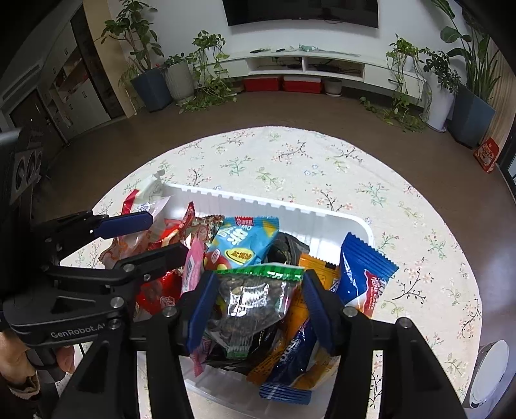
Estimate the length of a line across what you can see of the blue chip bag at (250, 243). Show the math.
True size: about 4.7 cm
Edge pixels: (211, 243), (272, 243)
Size in the image = 272 - 211 = 61 px
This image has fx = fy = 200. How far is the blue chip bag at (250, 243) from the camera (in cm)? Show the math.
Depth = focal length * true size / size in the image = 200 * 4.7 / 61 = 15.4 cm
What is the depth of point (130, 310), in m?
0.067
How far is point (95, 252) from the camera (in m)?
0.227
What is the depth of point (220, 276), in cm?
11.2
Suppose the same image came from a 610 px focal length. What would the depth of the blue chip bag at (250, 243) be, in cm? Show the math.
Depth = focal length * true size / size in the image = 610 * 4.7 / 61 = 47.0 cm
